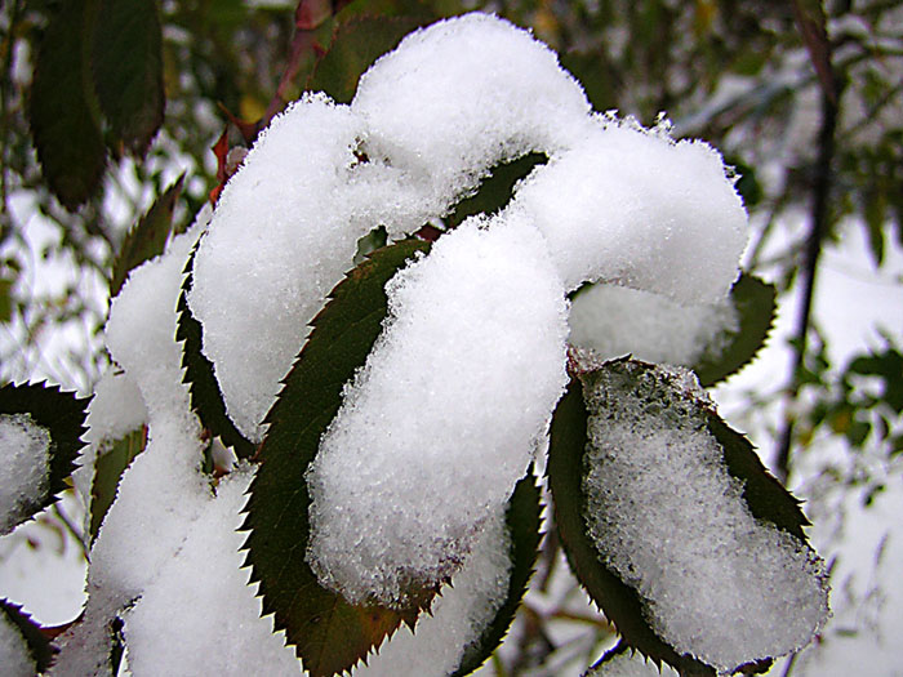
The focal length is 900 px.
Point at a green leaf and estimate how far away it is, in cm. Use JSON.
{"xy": [574, 498], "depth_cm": 9.0}
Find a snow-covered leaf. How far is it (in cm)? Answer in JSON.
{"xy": [680, 522], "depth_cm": 8.8}
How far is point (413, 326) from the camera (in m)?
0.081
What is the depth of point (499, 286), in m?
0.080
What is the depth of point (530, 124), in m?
0.095
